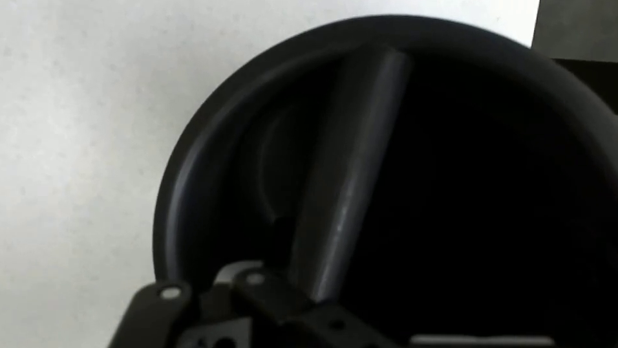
(1) Estimate the true distance between the dark bar @ 351,174 and the surface at 475,22.
A. 187 mm B. 51 mm C. 98 mm
Solution: A
(2) Which is closer to where the photo was taken from, the dark bar @ 351,174 or the surface at 58,168?
A. the dark bar @ 351,174 B. the surface at 58,168
Solution: A
(3) Give the 3D distance separating the surface at 58,168 and the surface at 561,55.
A. 1225 mm B. 1998 mm
Solution: A
(4) Find the distance between the surface at 281,187 and the camera.
A. 299 mm B. 546 mm
Solution: A
